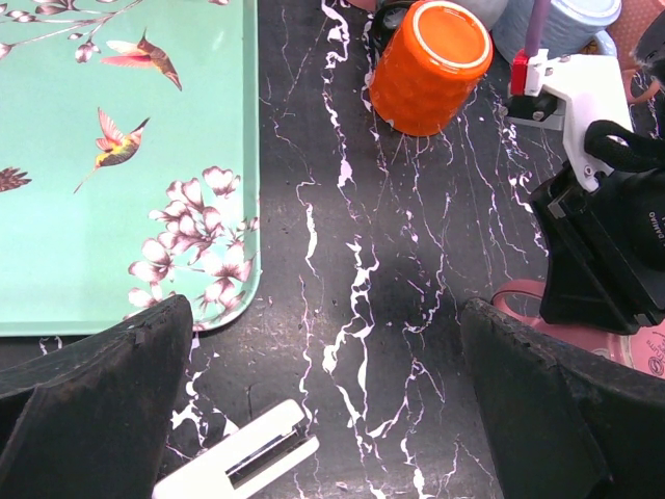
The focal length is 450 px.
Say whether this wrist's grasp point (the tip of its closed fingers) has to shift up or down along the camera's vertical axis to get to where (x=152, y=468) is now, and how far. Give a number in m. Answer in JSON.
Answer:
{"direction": "down", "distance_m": 0.038}

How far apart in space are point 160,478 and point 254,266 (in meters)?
0.155

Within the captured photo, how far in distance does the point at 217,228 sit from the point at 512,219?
275 mm

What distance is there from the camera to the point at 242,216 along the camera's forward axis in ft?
1.179

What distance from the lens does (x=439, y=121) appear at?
0.413 m

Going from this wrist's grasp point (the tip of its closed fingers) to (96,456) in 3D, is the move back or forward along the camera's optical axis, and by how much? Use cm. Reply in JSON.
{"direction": "back", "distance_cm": 6.0}

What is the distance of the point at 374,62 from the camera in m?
0.452

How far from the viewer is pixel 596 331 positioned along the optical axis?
268mm

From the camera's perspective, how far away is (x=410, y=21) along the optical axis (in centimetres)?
36.4

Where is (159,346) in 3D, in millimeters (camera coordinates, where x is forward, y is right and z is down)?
(120, -47, 26)

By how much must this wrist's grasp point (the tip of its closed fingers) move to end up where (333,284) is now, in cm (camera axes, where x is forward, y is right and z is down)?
(21.6, 0.3, 0.9)

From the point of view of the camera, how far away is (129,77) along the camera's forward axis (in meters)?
0.374

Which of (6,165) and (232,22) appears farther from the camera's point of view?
(232,22)

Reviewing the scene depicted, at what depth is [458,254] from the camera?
0.403 meters

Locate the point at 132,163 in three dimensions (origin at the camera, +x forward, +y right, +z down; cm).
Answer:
(35.1, -15.6, -6.7)

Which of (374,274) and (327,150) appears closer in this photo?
(374,274)

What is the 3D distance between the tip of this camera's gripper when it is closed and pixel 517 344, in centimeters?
6.4

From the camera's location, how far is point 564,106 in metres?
0.235

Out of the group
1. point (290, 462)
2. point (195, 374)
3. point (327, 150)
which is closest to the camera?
point (290, 462)

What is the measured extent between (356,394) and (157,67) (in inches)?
12.54

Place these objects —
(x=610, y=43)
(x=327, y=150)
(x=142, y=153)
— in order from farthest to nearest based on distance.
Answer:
(x=610, y=43) → (x=327, y=150) → (x=142, y=153)

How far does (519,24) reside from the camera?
46.9cm

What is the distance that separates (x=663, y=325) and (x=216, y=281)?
311 millimetres

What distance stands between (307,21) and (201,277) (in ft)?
0.926

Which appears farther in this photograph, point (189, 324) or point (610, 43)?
point (610, 43)

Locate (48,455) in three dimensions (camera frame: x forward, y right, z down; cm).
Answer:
(7.4, -4.8, 3.5)

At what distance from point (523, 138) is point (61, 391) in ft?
1.586
